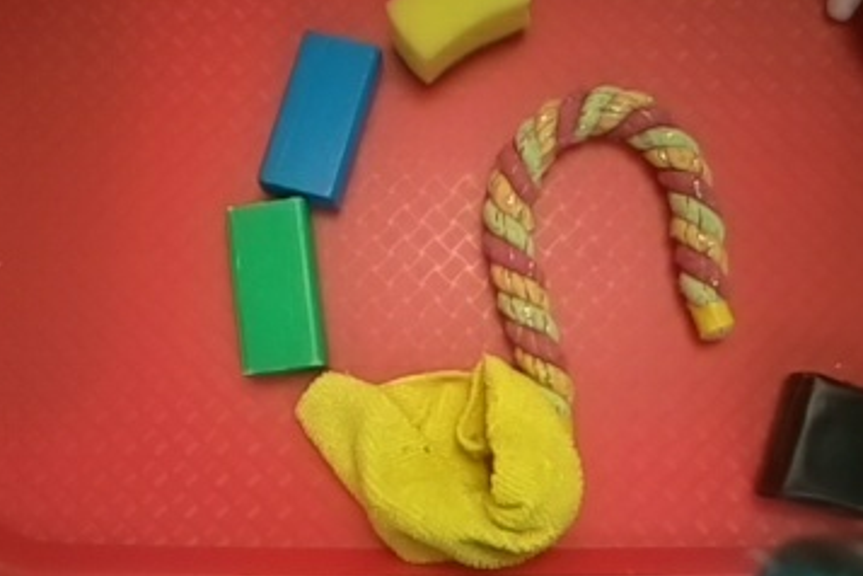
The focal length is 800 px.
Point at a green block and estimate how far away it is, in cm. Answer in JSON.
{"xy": [279, 289], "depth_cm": 27.2}
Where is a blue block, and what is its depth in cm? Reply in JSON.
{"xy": [322, 119], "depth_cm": 27.9}
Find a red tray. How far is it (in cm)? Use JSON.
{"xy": [95, 487], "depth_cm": 27.8}
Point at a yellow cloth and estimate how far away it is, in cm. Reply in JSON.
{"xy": [448, 458], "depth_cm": 26.9}
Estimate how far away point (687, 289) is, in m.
0.282
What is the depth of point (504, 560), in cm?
25.4
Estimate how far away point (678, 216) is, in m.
0.284
